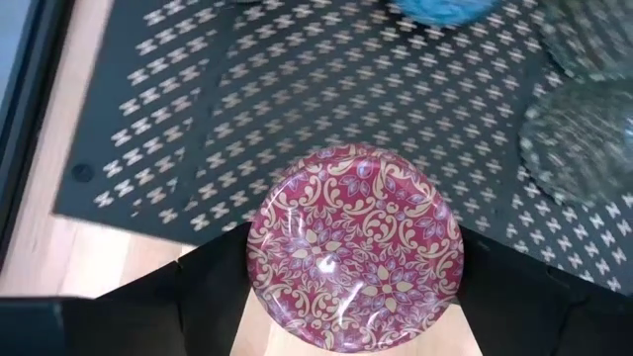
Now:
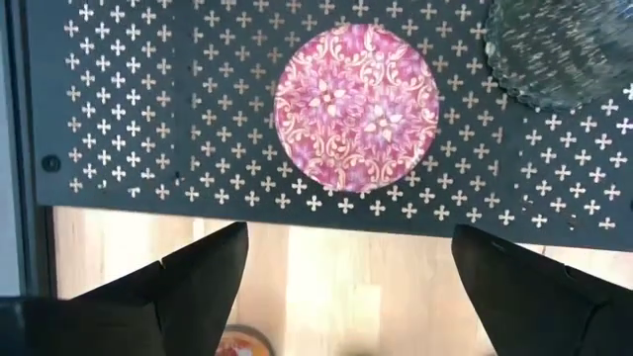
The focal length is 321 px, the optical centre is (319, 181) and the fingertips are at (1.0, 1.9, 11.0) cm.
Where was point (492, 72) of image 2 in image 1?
[524, 163]
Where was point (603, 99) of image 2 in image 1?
[608, 201]
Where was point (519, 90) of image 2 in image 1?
[546, 183]
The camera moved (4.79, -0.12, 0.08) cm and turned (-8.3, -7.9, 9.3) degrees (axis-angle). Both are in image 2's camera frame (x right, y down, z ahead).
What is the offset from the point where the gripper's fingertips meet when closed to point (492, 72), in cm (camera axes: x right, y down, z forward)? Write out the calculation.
Match in image 1: (524, 163)
Lens distortion: small
Without the rotation = (524, 163) rotated by (8.3, 7.9, -9.3) degrees = (589, 69)
Parallax in x = 589 − 492 = 97 px
Pixels from centre = 589 − 319 = 270 px
Depth = (focal length × move right − pixels from centre × move ahead) ÷ parallax = (321 × 4.79 − 270 × 0.08) ÷ 97 = (1537.59 − 21.6) ÷ 97 = 1515.99 ÷ 97 = 15.6 cm
Right of the camera = (x − centre x) × depth ÷ focal length = (492 − 319) × 15.6 ÷ 321 = 8.4 cm
Down from the camera = (y − centre y) × depth ÷ focal length = (72 − 181) × 15.6 ÷ 321 = -5.3 cm
From the fingertips = (right, down, depth) − fingertips = (8.4, -5.3, 15.6) − (1.0, 1.9, 11.0) = (7.4, -7.2, 4.6) cm
Between the fingers? no
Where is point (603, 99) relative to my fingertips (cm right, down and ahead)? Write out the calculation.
Match in image 1: (608, 201)
Lens distortion: small
Without the rotation = (608, 201) rotated by (8.3, 7.9, -9.3) degrees = (700, 95)
Parallax in x = 700 − 603 = 97 px
Pixels from centre = 700 − 319 = 381 px
Depth = (focal length × move right − pixels from centre × move ahead) ÷ parallax = (321 × 4.79 − 381 × 0.08) ÷ 97 = (1537.59 − 30.48) ÷ 97 = 1507.11 ÷ 97 = 15.5 cm
Right of the camera ≈ 13.9 cm
Down from the camera ≈ -4.0 cm
From the fingertips = (right, down, depth) − fingertips = (13.9, -4.0, 15.5) − (1.0, 1.9, 11.0) = (12.9, -5.9, 4.5) cm
Between the fingers? no
